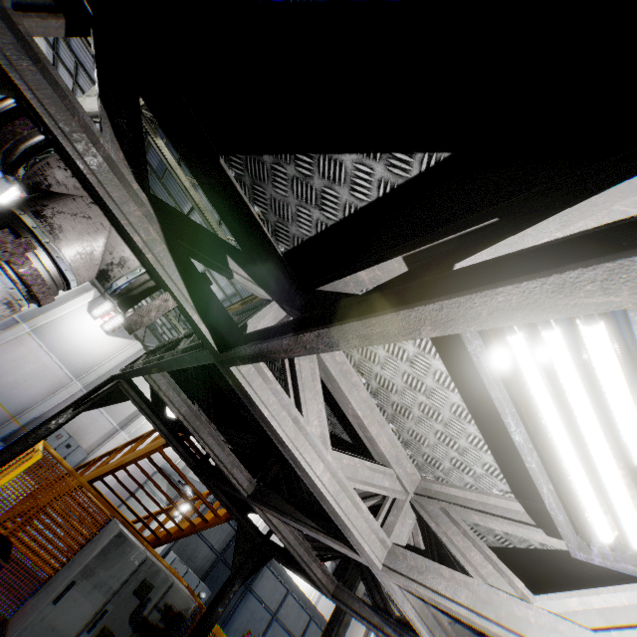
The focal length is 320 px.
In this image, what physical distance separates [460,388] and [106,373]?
2258 cm

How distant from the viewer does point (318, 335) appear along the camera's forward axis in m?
1.19

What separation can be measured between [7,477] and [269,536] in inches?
165

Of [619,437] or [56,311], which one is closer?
[619,437]

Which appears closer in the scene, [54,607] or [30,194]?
[30,194]

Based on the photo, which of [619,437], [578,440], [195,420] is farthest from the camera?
[195,420]

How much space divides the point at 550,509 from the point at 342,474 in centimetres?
121

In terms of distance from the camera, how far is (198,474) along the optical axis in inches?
202

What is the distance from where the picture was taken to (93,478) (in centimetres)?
666

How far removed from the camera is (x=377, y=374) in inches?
94.5

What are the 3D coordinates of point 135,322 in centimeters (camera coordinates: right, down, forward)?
(-103, 3, 179)

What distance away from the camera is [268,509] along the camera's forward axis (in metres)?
3.48

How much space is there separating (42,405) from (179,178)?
16.4 meters

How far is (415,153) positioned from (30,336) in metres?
23.1

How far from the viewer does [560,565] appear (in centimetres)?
239

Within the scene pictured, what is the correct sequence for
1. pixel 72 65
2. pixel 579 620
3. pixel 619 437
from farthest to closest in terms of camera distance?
pixel 72 65
pixel 579 620
pixel 619 437

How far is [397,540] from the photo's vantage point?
2.55 m

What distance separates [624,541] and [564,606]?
53 cm

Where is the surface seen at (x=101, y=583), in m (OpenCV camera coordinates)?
(-3.36, 4.10, 4.93)

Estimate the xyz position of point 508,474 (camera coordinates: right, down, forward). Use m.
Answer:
(1.30, 1.07, 2.18)

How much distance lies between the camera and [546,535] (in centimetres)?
198

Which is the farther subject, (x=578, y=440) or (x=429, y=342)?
(x=429, y=342)

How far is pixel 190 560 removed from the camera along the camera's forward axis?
1222cm
